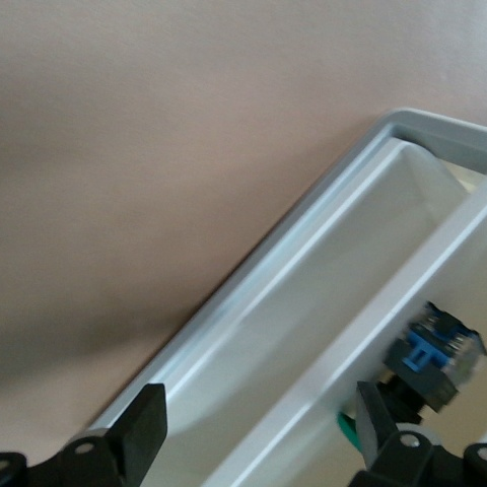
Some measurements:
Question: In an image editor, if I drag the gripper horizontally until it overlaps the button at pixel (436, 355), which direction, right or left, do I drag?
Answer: right

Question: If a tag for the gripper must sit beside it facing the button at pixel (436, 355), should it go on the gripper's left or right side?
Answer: right

